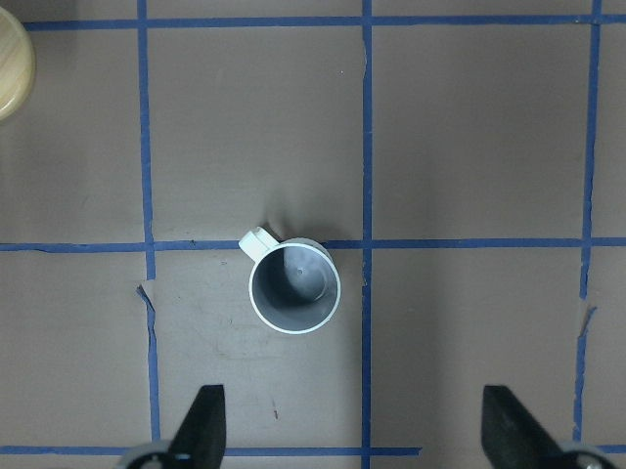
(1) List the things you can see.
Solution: Mug, pale round object, blue tape, tabletop, gripper fingers
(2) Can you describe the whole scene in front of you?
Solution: I'm looking down at a grey-brown surface divided into a grid by strips of blue tape. A white mug with a grey inside sits near the middle, and a pale round object is partly visible at the upper left. Two dark gripper fingers show at the bottom edge.
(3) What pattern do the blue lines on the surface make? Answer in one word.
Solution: Grid
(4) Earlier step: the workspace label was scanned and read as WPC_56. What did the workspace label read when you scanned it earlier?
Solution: WPC_56
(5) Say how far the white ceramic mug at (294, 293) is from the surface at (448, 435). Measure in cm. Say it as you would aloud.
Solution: twenty-four centimetres
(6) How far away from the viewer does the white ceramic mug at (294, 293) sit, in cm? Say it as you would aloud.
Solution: fifty-one centimetres
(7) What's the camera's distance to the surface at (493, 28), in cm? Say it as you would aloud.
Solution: forty-seven centimetres
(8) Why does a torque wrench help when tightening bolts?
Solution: It lets you tighten a bolt to a set torque, so it is neither too loose nor overtightened.
